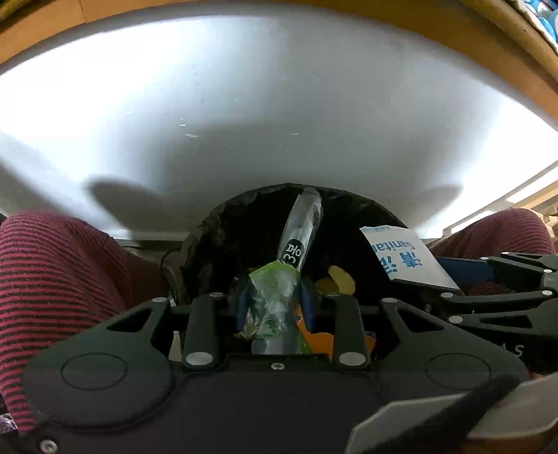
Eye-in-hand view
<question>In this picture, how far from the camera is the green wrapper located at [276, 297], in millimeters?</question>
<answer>The z-distance from the camera to the green wrapper located at [276, 297] is 133 mm.</answer>
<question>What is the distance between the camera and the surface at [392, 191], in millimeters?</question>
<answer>The surface at [392, 191] lies at roughly 400 mm from the camera.</answer>
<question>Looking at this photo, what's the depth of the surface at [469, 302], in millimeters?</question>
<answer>The depth of the surface at [469, 302] is 103 mm.</answer>
